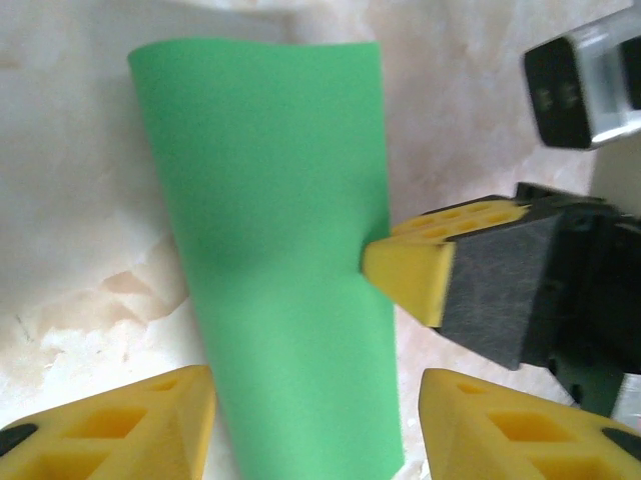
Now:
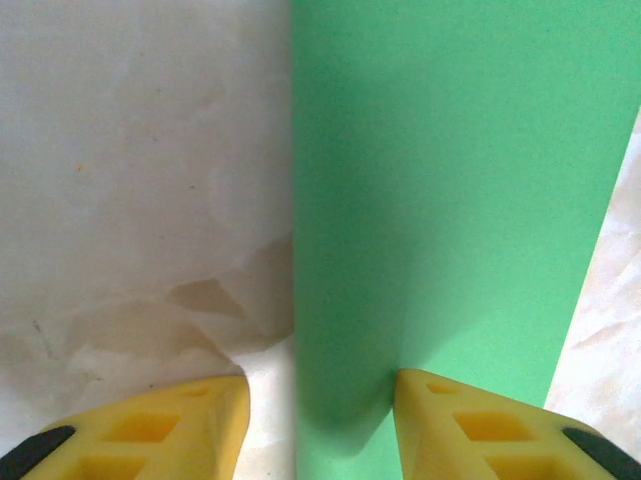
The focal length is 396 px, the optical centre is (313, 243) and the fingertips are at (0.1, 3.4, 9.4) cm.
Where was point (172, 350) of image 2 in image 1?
[109, 323]
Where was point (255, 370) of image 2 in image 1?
[166, 329]
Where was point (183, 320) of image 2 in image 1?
[113, 301]
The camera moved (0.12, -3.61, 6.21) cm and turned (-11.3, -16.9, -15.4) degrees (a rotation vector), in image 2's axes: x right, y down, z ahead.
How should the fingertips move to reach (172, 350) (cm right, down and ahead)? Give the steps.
Match in image 1: (109, 323)
Lens distortion: small
Corrected for the turn = (109, 323) rotated by (11.3, 16.9, 15.4) degrees = (239, 204)
Parallax in y = 204 - 350 = -146 px
Pixels from centre = 204 - 243 = -39 px
Depth = (focal length · move down - pixels from centre · move ahead) / parallax = (396 · (-3.61) - (-39) · 6.21) / (-146) = (-1429.56 - (-242.19)) / (-146) = -1187.37 / (-146) = 8.1 cm
Right of the camera = (x - centre x) · depth / focal length = (172 - 313) · 8.1 / 396 = -2.9 cm
Down from the camera = (y - centre y) · depth / focal length = (350 - 243) · 8.1 / 396 = 2.2 cm
Offset = (right, down, depth) - fingertips = (-2.9, 2.2, 8.1) - (0.1, 3.4, 9.4) = (-3.0, -1.2, -1.3) cm
Between the fingers? maybe
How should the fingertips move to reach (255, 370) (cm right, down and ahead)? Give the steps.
Match in image 1: (166, 329)
Lens distortion: small
Corrected for the turn = (166, 329) rotated by (11.3, 16.9, 15.4) degrees = (283, 223)
Parallax in y = 223 - 370 = -147 px
Pixels from centre = 223 - 243 = -20 px
Depth = (focal length · move down - pixels from centre · move ahead) / parallax = (396 · (-3.61) - (-20) · 6.21) / (-147) = (-1429.56 - (-124.2)) / (-147) = -1305.36 / (-147) = 8.9 cm
Right of the camera = (x - centre x) · depth / focal length = (255 - 313) · 8.9 / 396 = -1.3 cm
Down from the camera = (y - centre y) · depth / focal length = (370 - 243) · 8.9 / 396 = 2.9 cm
Offset = (right, down, depth) - fingertips = (-1.3, 2.9, 8.9) - (0.1, 3.4, 9.4) = (-1.4, -0.5, -0.5) cm
Between the fingers? yes
